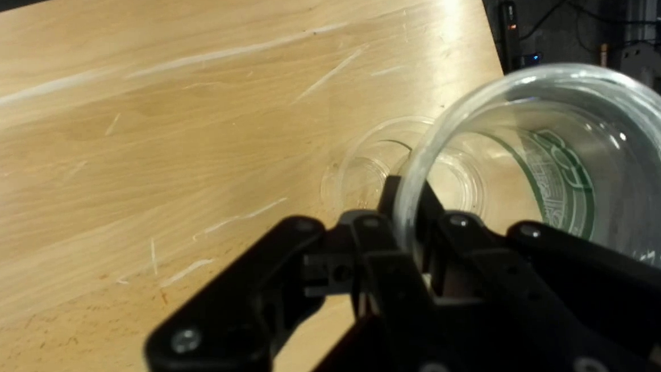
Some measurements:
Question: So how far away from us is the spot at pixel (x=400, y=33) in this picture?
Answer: 356 mm from the camera.

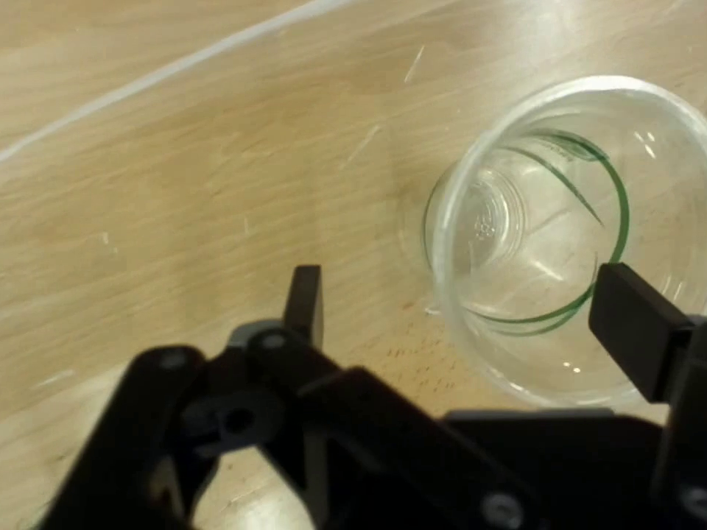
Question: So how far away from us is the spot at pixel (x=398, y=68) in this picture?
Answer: 247 mm from the camera.

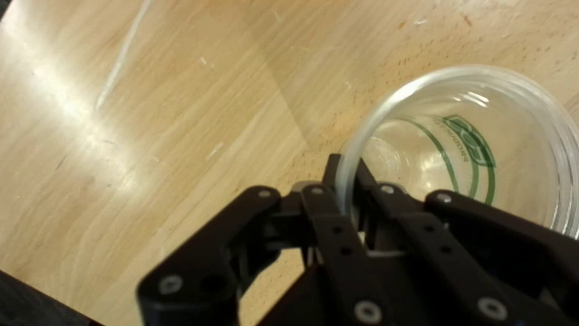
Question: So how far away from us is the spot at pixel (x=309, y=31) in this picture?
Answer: 226 mm from the camera.

